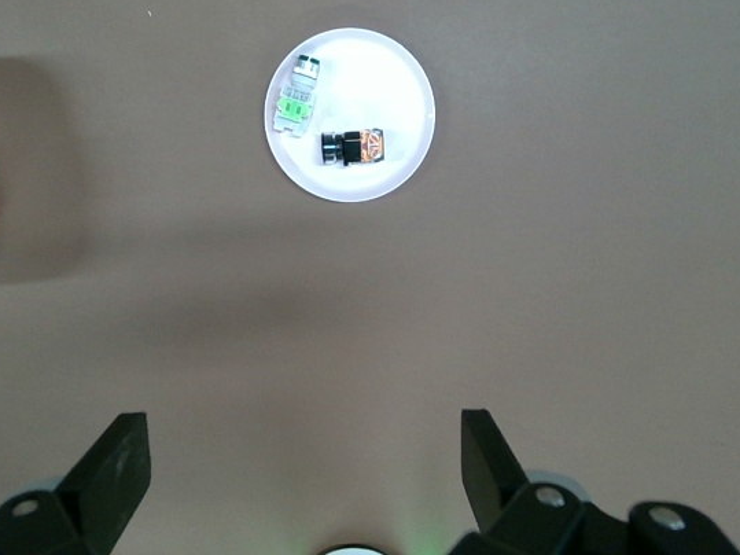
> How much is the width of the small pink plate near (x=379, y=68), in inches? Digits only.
7.3
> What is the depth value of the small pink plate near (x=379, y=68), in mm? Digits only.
576
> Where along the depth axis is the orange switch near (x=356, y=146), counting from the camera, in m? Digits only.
0.574
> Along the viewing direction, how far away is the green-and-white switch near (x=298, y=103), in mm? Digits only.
560
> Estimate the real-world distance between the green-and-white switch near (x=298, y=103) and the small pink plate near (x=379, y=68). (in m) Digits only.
0.098
